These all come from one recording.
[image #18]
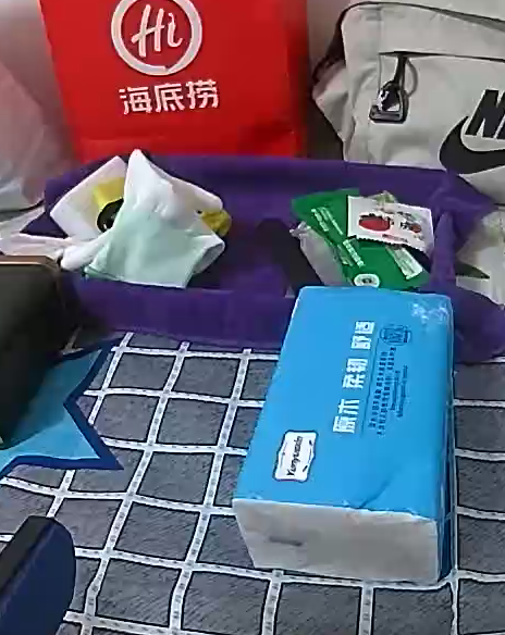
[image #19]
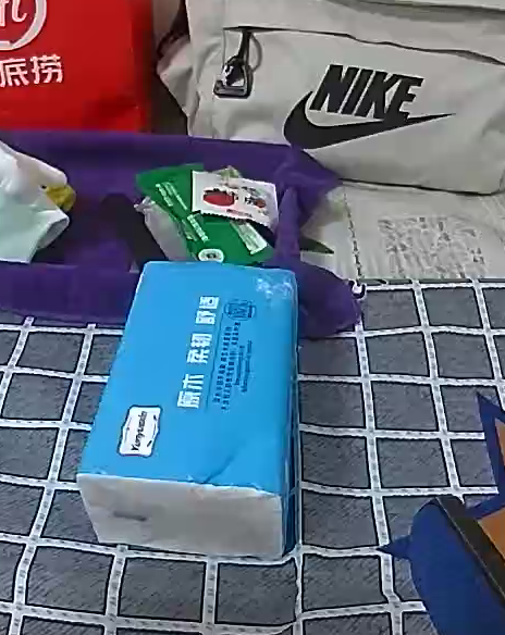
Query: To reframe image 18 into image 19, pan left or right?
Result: right
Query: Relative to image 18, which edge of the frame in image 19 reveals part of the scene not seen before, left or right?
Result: right
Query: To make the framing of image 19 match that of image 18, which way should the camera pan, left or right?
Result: left
